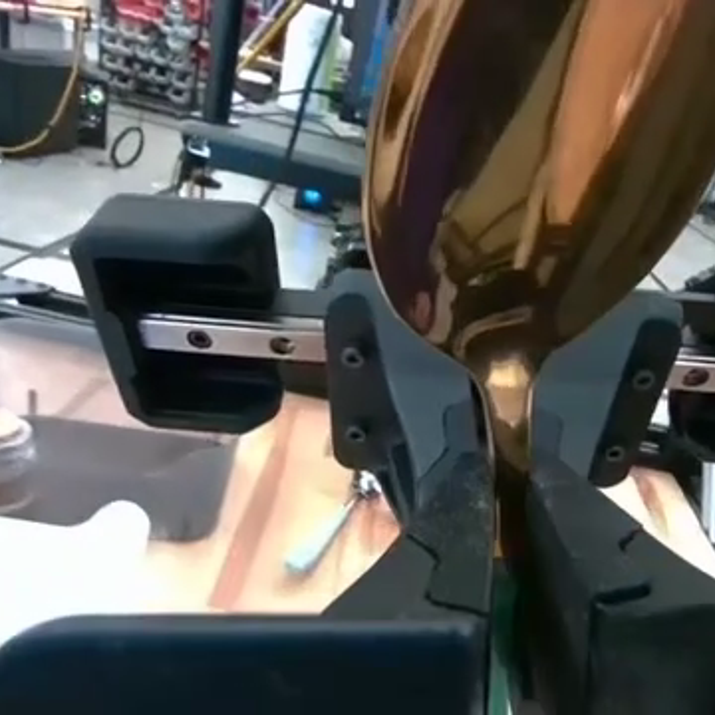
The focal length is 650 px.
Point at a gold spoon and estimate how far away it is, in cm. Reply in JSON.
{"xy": [559, 106], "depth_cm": 8.9}
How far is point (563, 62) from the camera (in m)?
0.09
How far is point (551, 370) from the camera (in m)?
0.13
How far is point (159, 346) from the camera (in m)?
0.15
